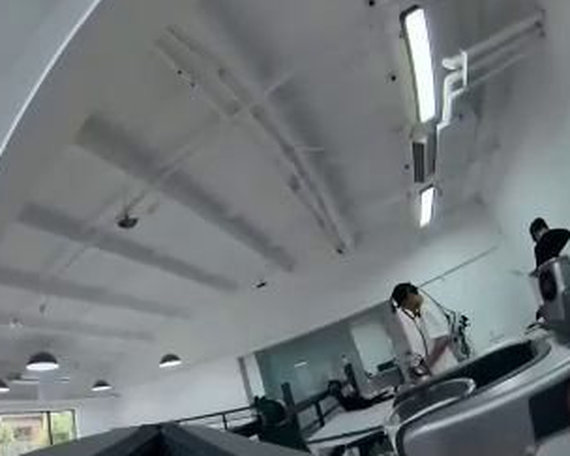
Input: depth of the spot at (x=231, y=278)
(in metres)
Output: 6.23m.
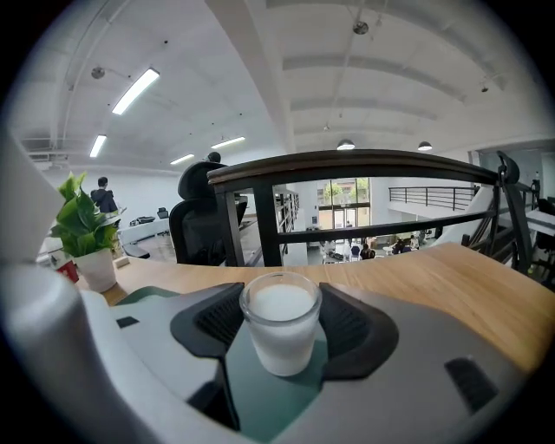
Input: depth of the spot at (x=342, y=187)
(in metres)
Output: 7.25m.
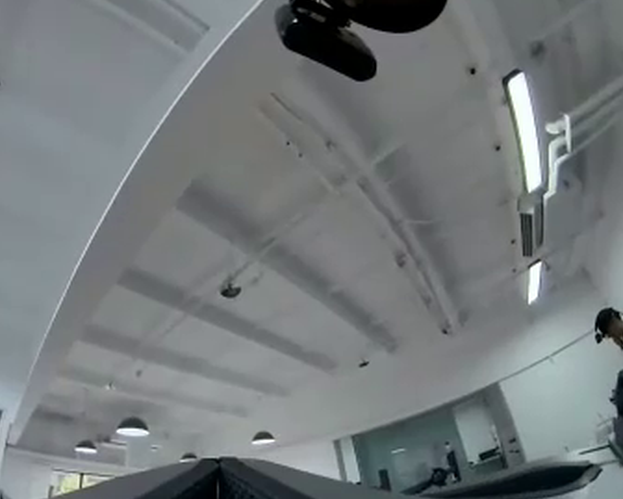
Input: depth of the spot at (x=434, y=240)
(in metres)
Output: 3.66m.
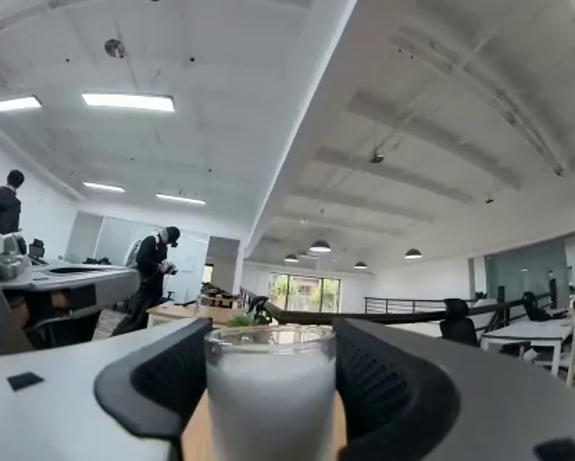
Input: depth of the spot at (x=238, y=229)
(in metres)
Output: 5.99m.
